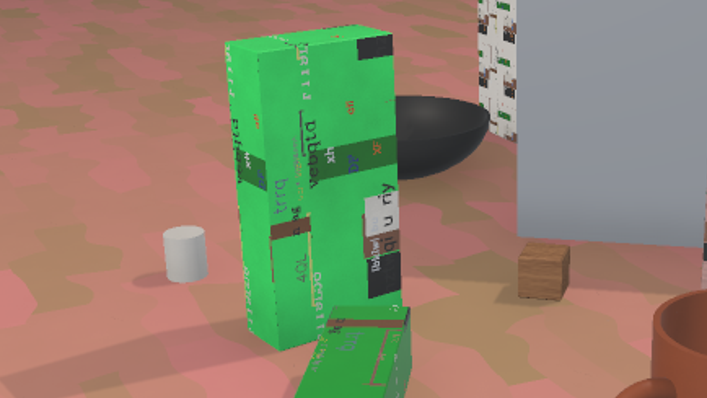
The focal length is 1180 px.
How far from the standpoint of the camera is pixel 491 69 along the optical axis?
1.164m

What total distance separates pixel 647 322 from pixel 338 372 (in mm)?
234

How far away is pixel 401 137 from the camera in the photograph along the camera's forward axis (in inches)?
44.54

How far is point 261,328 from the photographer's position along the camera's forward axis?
0.737 metres

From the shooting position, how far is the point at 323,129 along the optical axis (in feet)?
2.299

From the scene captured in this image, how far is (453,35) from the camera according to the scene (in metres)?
1.707

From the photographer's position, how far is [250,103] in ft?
2.252

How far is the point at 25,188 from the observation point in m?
1.070

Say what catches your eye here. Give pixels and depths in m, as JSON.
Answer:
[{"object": "cylinder", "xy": [186, 253], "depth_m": 0.832}]

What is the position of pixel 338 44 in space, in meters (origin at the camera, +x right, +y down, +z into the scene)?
(-0.009, -0.089, 0.692)

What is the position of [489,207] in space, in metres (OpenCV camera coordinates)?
(0.111, 0.007, 0.962)

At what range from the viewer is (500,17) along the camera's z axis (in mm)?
1130
